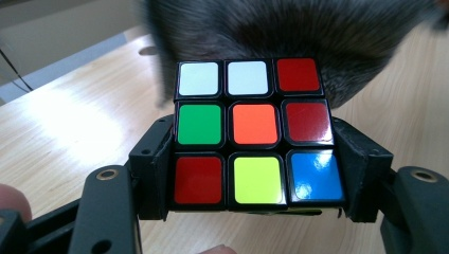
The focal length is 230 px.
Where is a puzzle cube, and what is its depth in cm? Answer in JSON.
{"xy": [254, 131], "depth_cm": 8.9}
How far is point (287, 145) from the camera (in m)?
0.087
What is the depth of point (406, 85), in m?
0.273
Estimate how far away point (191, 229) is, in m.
0.176
